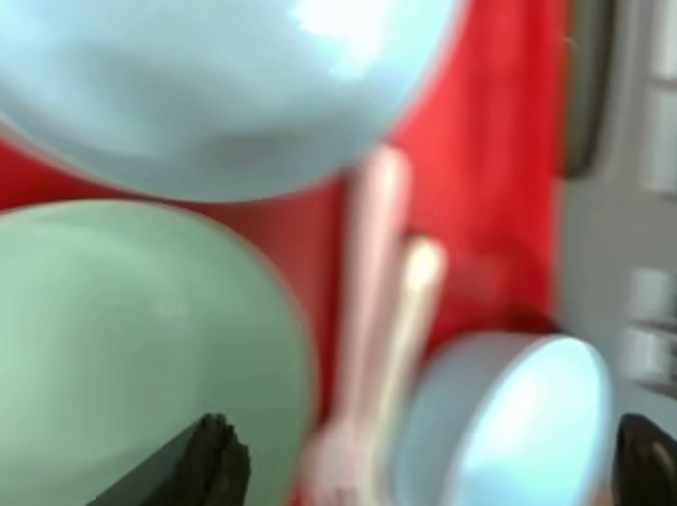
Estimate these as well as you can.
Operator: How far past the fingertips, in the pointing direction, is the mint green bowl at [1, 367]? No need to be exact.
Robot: The mint green bowl at [1, 367] is 0.06 metres ahead.
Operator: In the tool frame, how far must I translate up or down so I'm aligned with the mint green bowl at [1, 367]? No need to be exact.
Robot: The up/down offset of the mint green bowl at [1, 367] from the tool axis, in the tool frame, is 0.04 metres down.
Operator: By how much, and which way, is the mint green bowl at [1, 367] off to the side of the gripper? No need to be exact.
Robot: 0.11 metres left.
